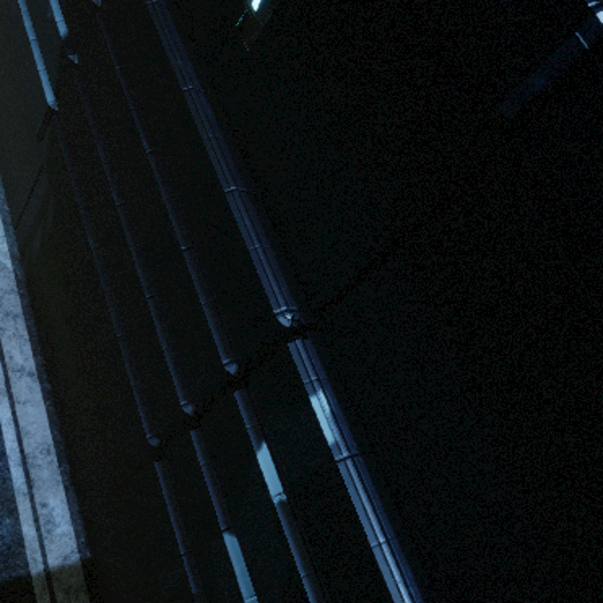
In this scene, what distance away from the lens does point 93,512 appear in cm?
805

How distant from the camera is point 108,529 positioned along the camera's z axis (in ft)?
25.0

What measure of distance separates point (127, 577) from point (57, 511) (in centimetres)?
184

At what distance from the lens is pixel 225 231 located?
5.59 metres

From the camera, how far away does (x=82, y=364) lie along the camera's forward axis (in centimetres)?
848

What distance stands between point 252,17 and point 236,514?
16.5 feet

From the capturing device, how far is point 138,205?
6919 millimetres

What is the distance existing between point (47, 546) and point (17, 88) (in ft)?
28.1

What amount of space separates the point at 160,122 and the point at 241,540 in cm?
489

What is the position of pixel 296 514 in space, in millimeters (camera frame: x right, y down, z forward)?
(-47, 2052, 4749)

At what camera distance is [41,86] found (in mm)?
9453

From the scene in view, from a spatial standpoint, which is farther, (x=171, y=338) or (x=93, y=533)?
(x=93, y=533)

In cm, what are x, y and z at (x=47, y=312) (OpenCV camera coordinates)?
(-449, 28, 957)

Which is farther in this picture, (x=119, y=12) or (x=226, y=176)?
(x=119, y=12)

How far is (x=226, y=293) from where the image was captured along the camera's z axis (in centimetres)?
550

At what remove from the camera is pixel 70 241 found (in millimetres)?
8407

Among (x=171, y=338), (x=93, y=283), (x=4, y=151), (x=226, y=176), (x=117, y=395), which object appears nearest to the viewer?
(x=226, y=176)

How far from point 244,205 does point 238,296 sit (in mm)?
947

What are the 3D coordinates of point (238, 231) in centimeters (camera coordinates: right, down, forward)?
(-63, -66, 543)

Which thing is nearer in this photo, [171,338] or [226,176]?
[226,176]

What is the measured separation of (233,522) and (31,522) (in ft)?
14.3

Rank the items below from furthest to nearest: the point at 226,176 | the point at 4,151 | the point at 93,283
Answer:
the point at 4,151 → the point at 93,283 → the point at 226,176

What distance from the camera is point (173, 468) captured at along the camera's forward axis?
6053 millimetres
